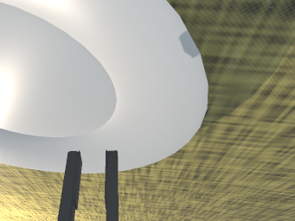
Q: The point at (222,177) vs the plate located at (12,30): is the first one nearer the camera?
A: no
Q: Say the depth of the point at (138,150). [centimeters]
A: I'd say 16.0 centimeters.
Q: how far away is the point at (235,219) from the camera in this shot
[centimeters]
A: The depth is 36.0 centimeters.
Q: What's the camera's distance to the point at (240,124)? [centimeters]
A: Depth: 15.0 centimeters.
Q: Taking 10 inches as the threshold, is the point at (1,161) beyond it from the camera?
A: no
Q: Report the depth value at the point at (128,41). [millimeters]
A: That's 84 millimeters.
